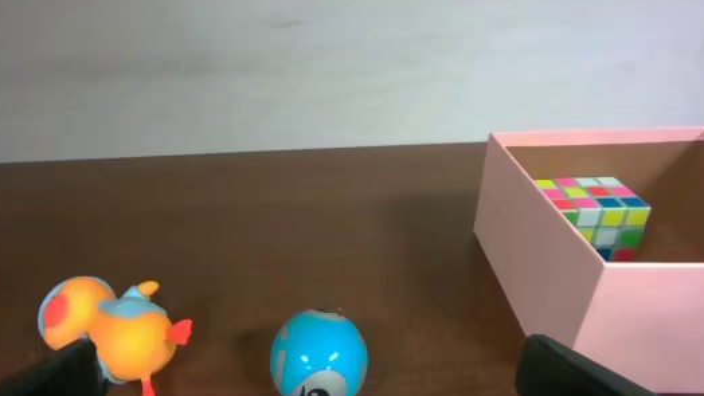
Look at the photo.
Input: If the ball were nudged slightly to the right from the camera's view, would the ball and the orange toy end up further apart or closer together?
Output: further apart
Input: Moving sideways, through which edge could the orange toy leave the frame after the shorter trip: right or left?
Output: left
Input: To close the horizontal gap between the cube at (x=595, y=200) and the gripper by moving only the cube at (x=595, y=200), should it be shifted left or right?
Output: left
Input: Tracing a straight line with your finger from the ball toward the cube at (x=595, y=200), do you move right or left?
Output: right
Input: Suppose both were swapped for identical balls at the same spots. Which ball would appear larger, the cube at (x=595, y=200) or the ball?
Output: the ball
